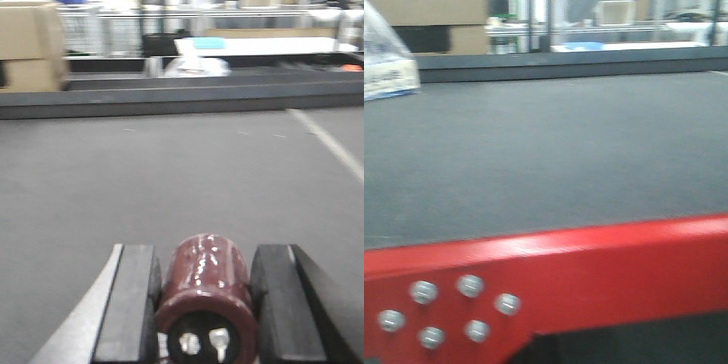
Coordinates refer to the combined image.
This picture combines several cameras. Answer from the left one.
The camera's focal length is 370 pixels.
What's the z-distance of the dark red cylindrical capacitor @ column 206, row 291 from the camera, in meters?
~0.095 meters

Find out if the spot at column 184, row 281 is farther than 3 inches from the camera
Yes

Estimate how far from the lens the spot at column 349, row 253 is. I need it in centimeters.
~58.1 centimeters

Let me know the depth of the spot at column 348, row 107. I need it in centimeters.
~110.3 centimeters

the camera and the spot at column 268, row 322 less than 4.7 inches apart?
Yes

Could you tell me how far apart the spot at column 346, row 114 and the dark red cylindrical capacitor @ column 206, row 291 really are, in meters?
~1.056 meters

